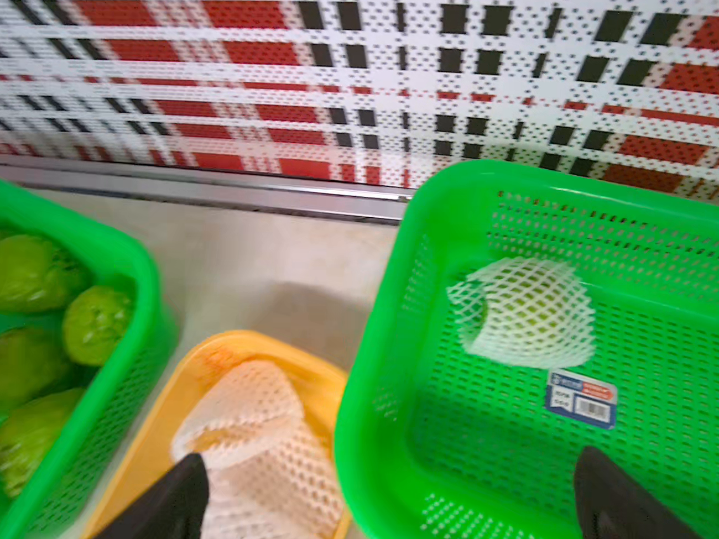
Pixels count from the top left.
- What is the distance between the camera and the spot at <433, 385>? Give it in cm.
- Its depth is about 31.9 centimetres.
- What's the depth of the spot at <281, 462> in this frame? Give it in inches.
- That's 11.6 inches.
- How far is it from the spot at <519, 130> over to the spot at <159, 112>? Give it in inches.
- It comes to 15.3 inches.
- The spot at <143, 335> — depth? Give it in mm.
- The depth is 282 millimetres.
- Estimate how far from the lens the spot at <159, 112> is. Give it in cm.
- I'd estimate 43.1 centimetres.
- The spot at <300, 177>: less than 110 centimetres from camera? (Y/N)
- Y
